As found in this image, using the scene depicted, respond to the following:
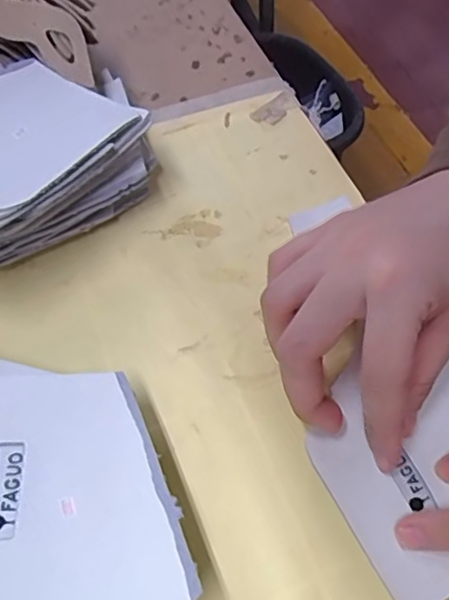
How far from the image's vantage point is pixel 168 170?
0.34 meters

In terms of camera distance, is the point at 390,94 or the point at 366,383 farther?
the point at 390,94

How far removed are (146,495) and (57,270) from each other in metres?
0.13

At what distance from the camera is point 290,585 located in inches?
8.56

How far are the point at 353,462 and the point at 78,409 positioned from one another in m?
0.12

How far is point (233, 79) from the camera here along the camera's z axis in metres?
0.38

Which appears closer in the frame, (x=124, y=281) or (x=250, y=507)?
(x=250, y=507)

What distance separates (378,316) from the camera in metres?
0.21

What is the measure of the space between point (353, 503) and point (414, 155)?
1250mm

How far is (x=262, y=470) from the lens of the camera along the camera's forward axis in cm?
24.5

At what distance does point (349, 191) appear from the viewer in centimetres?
31.1

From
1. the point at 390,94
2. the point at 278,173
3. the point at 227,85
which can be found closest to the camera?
the point at 278,173

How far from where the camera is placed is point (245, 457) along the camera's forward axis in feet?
0.81

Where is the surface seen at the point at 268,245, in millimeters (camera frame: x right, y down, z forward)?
(25, -29, 306)

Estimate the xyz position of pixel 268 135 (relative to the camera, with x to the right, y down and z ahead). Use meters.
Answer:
(0.029, -0.100, 0.347)

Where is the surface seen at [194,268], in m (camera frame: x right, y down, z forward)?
(-0.013, -0.016, 0.299)

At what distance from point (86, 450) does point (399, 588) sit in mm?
132

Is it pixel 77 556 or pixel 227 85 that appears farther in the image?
pixel 227 85

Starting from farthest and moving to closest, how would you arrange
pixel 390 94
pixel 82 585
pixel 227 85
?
pixel 390 94, pixel 227 85, pixel 82 585

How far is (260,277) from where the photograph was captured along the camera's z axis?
294 mm

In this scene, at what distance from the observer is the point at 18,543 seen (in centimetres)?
21.1

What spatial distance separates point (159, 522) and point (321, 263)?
0.12m

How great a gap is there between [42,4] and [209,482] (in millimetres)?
250
